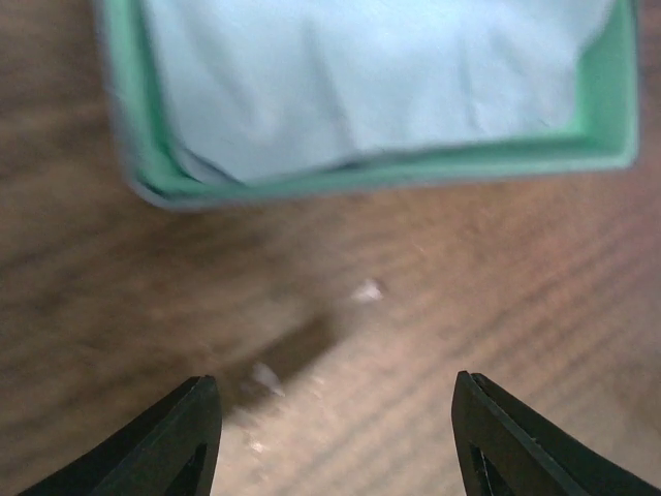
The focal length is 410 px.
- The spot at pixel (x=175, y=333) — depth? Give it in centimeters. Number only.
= 9.6
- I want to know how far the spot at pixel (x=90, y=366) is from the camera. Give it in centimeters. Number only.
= 8.9
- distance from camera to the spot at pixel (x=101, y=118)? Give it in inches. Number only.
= 3.4
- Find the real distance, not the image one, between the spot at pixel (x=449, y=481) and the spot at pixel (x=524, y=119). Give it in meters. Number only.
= 0.126
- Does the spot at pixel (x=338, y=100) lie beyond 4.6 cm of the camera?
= Yes.
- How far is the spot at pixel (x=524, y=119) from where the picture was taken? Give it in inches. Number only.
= 5.3
